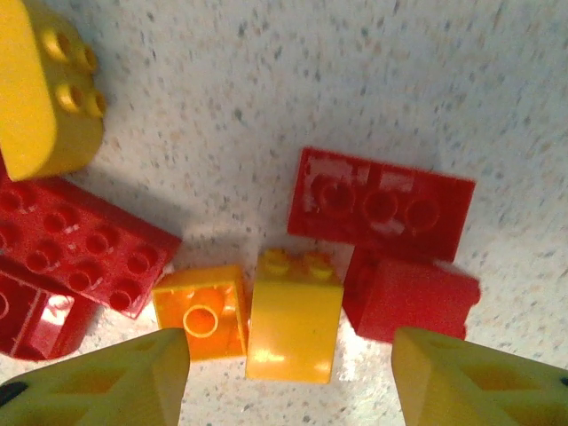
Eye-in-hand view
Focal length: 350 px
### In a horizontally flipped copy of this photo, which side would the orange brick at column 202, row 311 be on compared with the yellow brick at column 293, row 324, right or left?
right

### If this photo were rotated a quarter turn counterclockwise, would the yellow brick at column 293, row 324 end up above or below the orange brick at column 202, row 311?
above

